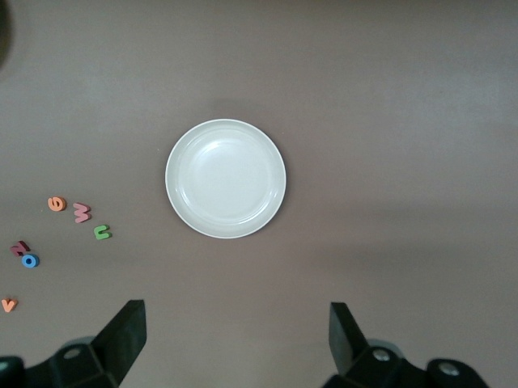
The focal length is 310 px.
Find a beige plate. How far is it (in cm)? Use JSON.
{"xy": [225, 179], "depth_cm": 53.6}
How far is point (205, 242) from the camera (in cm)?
56.2
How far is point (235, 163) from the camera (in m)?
0.531
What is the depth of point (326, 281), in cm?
57.2
